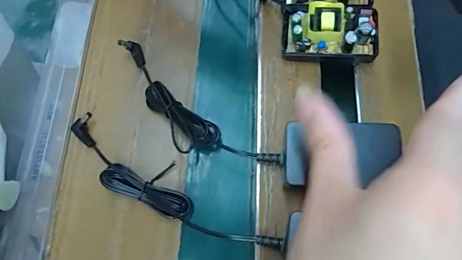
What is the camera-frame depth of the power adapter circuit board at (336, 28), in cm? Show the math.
Edge pixels: (282, 30), (378, 33)
True size across the line of sight ≈ 7.3 cm
Size in pixels = sqrt((378 - 282)^2 + (33 - 30)^2) = 96 px
Focal length ≈ 350 px
Distance from the camera = focal length * true size / size in pixels = 350 * 7.3 / 96 = 26.6 cm
